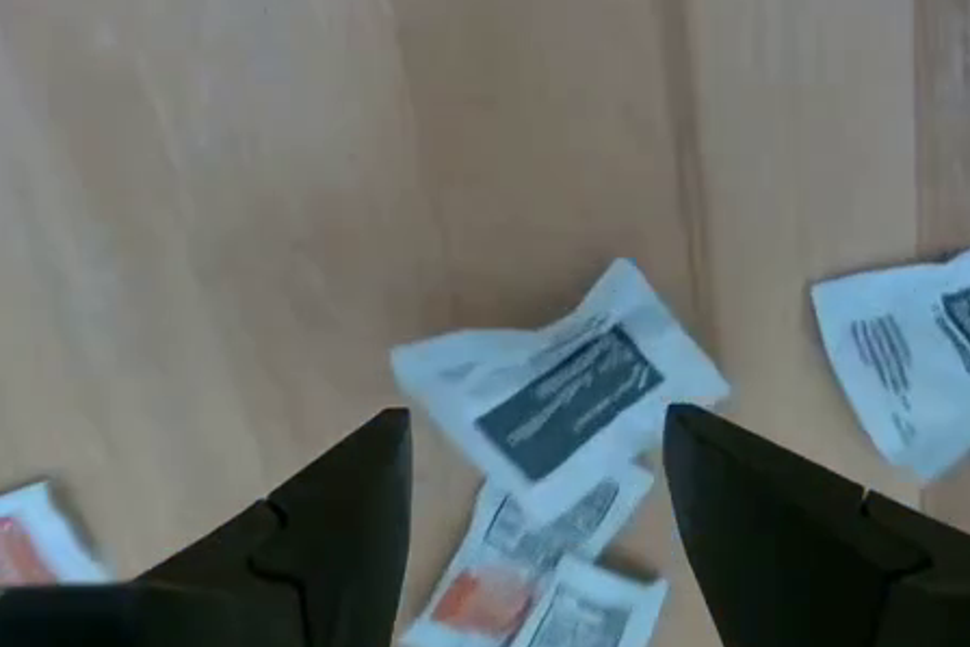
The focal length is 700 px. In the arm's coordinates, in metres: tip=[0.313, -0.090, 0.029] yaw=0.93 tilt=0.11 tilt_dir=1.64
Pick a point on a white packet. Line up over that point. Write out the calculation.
White packet: pixel (966, 340)
Spot straight below the gripper: (510, 367)
Error right in the image ~ 0.091 m
Error up in the image ~ 0.004 m
Image right, in the arm's axes = (cos(yaw), sin(yaw)) = (cos(0.93), sin(0.93)) = (0.598, 0.802)
Image up, in the arm's axes = (-sin(yaw), cos(yaw)) = (-0.802, 0.598)
Move = error right * image right + error up * image up = 0.091 * (0.598, 0.802) + 0.004 * (-0.802, 0.598) = (0.051, 0.075) m
Target = tip + move = (0.313, -0.090) + (0.051, 0.075) = (0.364, -0.015) m
Distance to move = sqrt(0.051**2 + 0.075**2) = 0.091 m
Lined up to begin with (within 0.02 m)? 0.091 >= 0.02, so no
